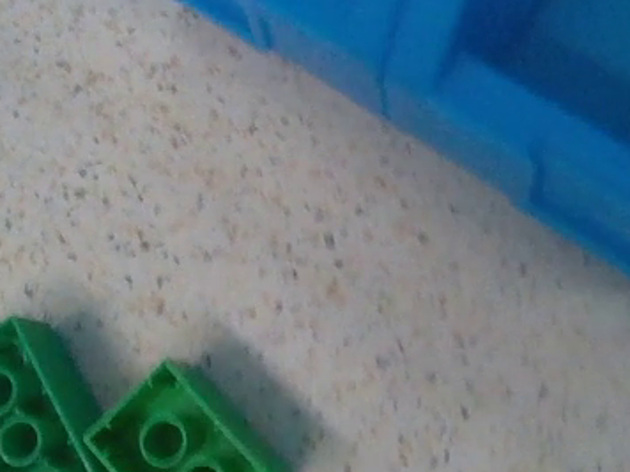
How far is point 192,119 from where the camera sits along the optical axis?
0.748ft

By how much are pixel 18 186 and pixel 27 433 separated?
0.08 m

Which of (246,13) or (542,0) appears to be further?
(542,0)

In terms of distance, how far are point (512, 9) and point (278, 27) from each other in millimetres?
60

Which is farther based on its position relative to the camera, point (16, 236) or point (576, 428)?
point (16, 236)

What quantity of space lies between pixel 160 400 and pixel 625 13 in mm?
179

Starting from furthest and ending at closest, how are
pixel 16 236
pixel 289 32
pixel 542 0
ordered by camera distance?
pixel 16 236
pixel 542 0
pixel 289 32

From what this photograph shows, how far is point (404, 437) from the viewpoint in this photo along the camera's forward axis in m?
0.20

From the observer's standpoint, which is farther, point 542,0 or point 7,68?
point 7,68

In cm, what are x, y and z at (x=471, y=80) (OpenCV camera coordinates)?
(3.5, -3.5, 15.7)

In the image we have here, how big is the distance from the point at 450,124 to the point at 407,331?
0.07 m

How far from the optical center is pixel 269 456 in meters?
0.19

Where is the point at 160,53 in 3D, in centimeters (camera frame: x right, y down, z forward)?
(-5.1, -6.0, 23.5)

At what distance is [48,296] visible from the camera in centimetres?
22.2

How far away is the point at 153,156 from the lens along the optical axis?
8.94 inches

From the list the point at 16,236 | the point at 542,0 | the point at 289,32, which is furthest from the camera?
the point at 16,236

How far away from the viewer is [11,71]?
24.2cm

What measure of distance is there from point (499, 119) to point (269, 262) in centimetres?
8.7

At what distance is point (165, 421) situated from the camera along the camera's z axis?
0.625 feet

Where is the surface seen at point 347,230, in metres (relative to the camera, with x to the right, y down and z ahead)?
(0.010, -0.001, 0.212)

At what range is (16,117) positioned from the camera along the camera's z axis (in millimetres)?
238

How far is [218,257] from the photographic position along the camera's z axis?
21.6 cm
